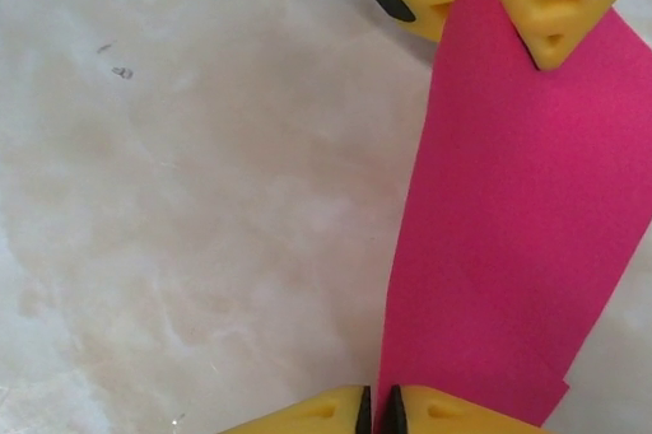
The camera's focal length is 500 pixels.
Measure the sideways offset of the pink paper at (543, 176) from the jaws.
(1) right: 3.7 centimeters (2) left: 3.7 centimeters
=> 1
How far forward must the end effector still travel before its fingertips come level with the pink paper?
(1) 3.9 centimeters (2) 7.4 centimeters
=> 1
